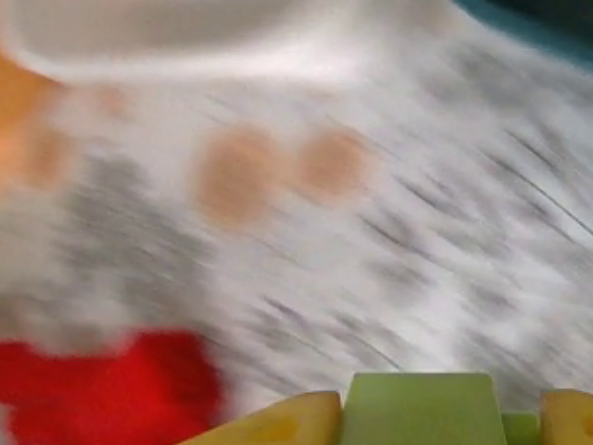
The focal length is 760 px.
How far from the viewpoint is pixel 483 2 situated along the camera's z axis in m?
0.18

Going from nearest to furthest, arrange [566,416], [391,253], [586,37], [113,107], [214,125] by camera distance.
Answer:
[566,416] → [586,37] → [391,253] → [214,125] → [113,107]

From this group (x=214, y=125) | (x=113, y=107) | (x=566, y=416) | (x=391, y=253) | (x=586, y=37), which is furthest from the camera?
(x=113, y=107)

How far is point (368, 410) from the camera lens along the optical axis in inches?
3.55

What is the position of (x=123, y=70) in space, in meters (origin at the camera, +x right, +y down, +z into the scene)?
(-0.053, -0.048, 0.246)

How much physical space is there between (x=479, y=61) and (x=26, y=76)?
20.0cm

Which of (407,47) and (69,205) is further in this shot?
(69,205)

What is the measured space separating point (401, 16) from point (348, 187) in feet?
0.21

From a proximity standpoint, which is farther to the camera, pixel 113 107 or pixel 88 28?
pixel 113 107

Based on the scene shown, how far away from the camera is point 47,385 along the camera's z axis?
1.018 feet

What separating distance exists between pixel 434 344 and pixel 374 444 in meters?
0.17

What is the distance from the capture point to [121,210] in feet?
1.08

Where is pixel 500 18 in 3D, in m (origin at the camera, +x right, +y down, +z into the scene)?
(0.050, -0.050, 0.177)

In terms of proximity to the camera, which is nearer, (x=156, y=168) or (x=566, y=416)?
(x=566, y=416)

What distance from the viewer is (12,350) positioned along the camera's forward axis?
13.18 inches

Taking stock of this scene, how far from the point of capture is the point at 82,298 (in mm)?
336

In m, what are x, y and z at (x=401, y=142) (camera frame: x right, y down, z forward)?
(0.037, -0.028, 0.263)

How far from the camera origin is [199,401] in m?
0.28

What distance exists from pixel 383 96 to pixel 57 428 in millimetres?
170

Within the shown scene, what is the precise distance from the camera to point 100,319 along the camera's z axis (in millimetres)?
329

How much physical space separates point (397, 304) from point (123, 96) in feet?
0.52

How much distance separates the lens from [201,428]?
276mm

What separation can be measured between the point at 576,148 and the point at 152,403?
0.16 m
